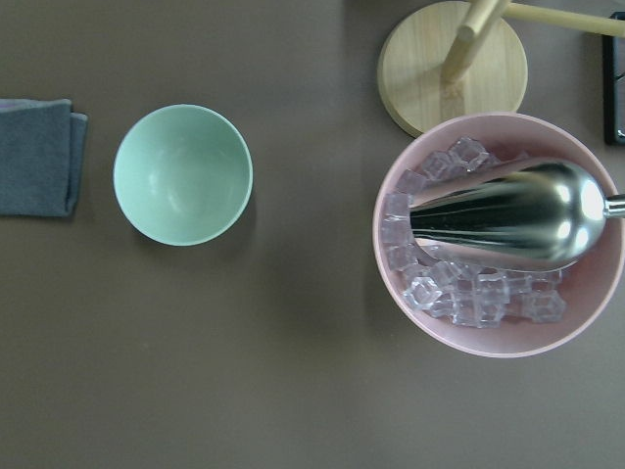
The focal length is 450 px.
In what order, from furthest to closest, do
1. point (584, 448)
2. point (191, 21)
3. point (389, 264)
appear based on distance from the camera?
point (191, 21)
point (584, 448)
point (389, 264)

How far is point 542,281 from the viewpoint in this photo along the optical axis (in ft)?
1.249

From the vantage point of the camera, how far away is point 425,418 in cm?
46.2

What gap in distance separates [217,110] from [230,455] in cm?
36.9

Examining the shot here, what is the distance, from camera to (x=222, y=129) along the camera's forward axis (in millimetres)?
433

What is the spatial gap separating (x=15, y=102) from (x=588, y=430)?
2.306 ft

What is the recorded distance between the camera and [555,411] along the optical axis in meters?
0.451

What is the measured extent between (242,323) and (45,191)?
0.861 feet

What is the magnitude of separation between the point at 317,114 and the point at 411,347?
0.263m

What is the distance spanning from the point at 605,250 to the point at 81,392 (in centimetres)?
52.5

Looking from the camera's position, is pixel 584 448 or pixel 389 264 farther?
pixel 584 448

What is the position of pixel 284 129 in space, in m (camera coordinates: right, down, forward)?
(-0.030, -0.112, 0.485)

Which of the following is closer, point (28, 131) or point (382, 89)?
point (382, 89)

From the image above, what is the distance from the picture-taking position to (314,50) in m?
0.486

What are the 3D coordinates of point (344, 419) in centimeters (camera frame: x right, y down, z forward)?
(3.3, 19.1, 46.9)

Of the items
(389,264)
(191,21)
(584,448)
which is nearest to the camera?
(389,264)

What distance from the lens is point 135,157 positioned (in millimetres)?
440

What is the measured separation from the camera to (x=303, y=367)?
0.474m

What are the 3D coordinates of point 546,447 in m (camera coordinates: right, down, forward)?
(0.233, 0.213, 0.450)

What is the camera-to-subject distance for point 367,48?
18.91 inches

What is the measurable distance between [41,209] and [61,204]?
2.5cm

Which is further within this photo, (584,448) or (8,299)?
(8,299)

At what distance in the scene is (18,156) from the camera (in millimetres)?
505
